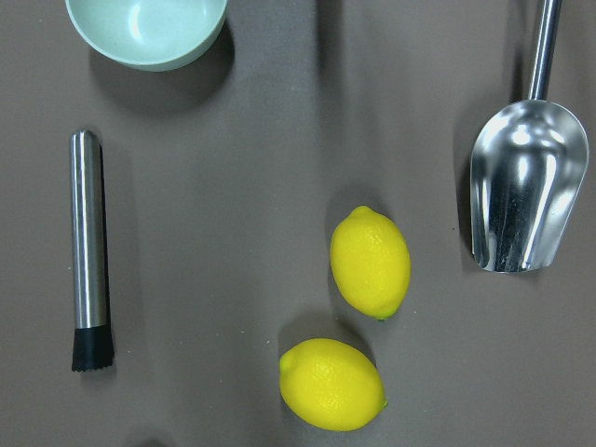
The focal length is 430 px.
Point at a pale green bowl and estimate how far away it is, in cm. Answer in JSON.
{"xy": [147, 34], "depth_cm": 39.7}
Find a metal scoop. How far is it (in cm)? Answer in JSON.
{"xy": [528, 165], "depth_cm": 37.0}
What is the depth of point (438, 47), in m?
0.406
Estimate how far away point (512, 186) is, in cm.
37.3
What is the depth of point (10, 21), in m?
0.404
